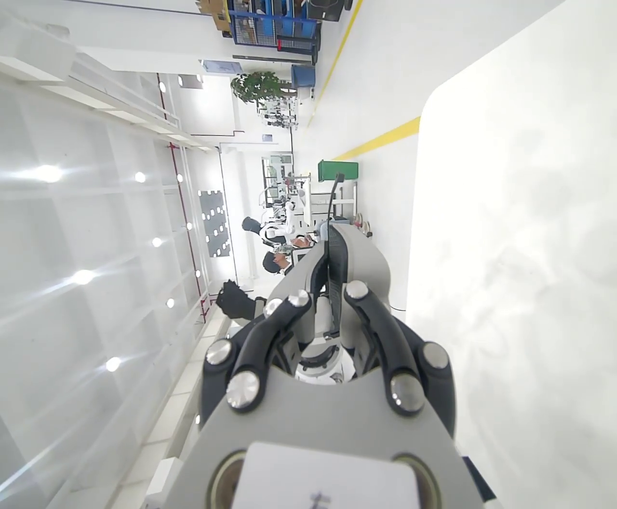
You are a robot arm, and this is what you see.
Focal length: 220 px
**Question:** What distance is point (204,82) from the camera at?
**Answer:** Approximately 6.00 metres.

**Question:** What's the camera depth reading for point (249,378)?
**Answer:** Approximately 0.06 metres.

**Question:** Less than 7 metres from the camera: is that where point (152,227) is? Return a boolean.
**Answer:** True

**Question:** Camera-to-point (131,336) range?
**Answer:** Approximately 4.12 metres.

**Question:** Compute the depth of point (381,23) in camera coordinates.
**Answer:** Approximately 1.91 metres.

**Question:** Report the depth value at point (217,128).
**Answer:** Approximately 6.43 metres.

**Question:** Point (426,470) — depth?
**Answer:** Approximately 0.05 metres.

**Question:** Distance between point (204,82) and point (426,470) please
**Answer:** Approximately 8.18 metres.

